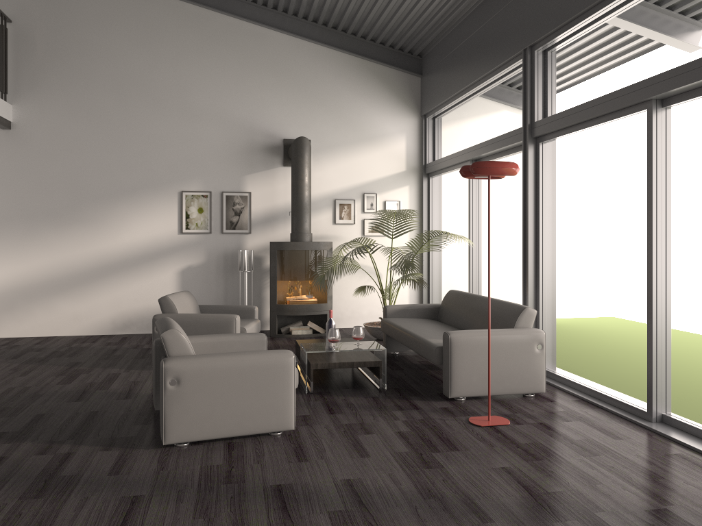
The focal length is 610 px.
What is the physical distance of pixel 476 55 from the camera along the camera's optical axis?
6858mm

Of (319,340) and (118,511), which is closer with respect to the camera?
(118,511)

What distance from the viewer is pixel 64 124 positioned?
7.96 metres

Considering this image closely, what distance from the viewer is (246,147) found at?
8415 millimetres

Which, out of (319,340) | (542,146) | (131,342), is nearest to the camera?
(542,146)

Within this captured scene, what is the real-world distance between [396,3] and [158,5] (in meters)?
3.27

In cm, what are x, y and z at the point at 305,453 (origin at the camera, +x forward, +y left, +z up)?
(359, 27, -127)

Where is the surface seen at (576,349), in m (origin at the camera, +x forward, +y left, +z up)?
(6.98, -2.59, -1.27)

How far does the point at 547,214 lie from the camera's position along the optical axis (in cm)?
572

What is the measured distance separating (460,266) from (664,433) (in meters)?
5.20

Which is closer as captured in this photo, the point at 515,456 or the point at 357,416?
the point at 515,456

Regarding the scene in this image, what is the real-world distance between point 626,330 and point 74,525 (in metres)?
7.66

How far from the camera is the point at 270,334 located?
7.89m

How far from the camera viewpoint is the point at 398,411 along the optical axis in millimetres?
4455

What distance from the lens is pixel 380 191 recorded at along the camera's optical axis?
8.78m

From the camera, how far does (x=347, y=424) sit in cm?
414

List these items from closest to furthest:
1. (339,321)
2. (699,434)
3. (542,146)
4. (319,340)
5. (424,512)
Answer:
(424,512)
(699,434)
(542,146)
(319,340)
(339,321)

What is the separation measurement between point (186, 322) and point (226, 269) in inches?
102

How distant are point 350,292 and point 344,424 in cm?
458

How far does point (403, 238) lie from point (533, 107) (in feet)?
11.6

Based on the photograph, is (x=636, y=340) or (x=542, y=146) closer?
(x=542, y=146)

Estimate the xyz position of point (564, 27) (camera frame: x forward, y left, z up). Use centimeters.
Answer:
(513, -180, 179)

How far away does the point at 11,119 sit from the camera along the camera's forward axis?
784 centimetres
